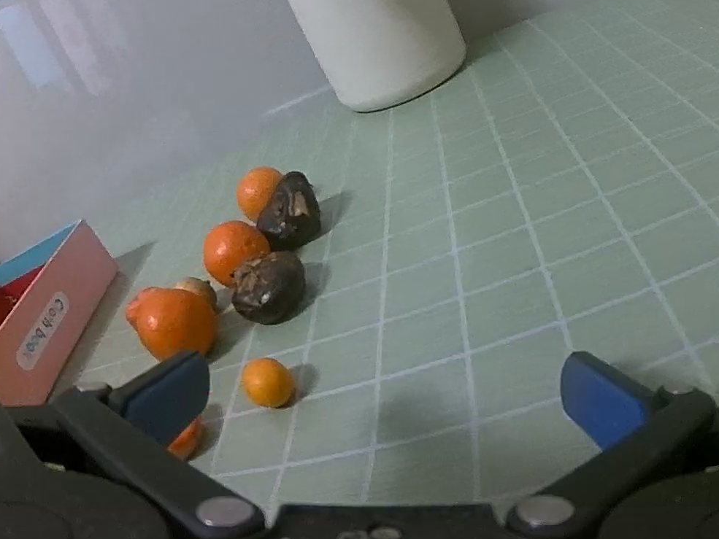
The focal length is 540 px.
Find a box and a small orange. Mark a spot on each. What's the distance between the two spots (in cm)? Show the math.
Box: at (8, 338), depth ≈ 29.3 cm
Small orange: at (231, 243), depth ≈ 29.4 cm
Offset across the image ≈ 18.0 cm
Depth offset = 29.4 - 29.3 = 0.1 cm
Distance = sqrt(offset across the image^2 + depth offset^2) = sqrt(18.0^2 + 0.1^2) = 18.0 cm
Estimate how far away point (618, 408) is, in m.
0.100
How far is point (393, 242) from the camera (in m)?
0.288
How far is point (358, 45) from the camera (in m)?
0.431
